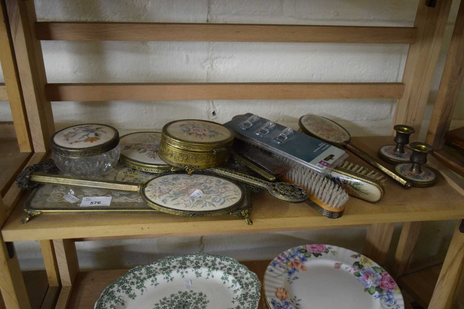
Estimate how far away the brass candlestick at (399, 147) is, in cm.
75.1
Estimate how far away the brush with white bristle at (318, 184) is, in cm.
61.7
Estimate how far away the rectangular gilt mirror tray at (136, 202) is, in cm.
58.1
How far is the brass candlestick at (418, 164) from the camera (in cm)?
68.8
